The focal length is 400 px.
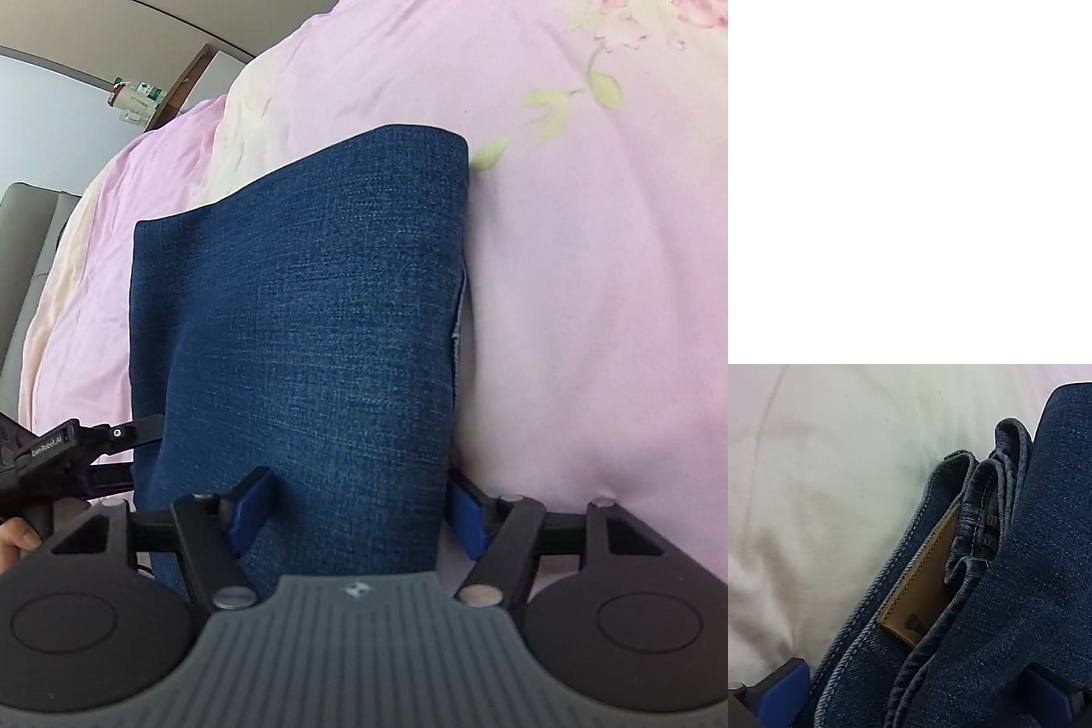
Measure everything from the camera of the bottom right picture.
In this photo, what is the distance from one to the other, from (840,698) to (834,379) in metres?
0.135

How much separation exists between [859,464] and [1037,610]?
3.65 inches

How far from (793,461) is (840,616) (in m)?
0.060

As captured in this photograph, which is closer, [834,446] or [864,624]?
[864,624]

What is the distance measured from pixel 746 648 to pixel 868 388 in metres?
0.131

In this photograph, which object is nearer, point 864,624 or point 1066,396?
point 864,624

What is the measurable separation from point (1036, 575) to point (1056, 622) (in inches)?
0.65

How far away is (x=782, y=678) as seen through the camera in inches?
3.90

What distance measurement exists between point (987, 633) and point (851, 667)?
0.144 ft

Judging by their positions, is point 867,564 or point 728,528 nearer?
point 728,528

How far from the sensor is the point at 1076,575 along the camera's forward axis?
11.6 centimetres

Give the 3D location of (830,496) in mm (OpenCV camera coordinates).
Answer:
(-30, -19, 149)

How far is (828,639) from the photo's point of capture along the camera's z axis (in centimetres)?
12.9

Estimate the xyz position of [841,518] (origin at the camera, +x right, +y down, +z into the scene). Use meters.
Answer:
(-0.025, -0.010, 0.149)

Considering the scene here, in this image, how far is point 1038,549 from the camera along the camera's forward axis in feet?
0.384

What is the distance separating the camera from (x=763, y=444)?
137 millimetres

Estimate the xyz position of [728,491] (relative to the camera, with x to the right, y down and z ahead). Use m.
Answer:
(-0.061, -0.019, 0.123)

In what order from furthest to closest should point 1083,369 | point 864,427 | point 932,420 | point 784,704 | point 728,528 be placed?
1. point 1083,369
2. point 932,420
3. point 864,427
4. point 728,528
5. point 784,704

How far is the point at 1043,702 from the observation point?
0.101 meters

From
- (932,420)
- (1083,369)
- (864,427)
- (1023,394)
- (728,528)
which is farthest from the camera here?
(1083,369)

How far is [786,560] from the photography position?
12.9 centimetres

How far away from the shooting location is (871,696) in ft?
0.386

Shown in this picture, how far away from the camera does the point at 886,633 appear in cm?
13.4
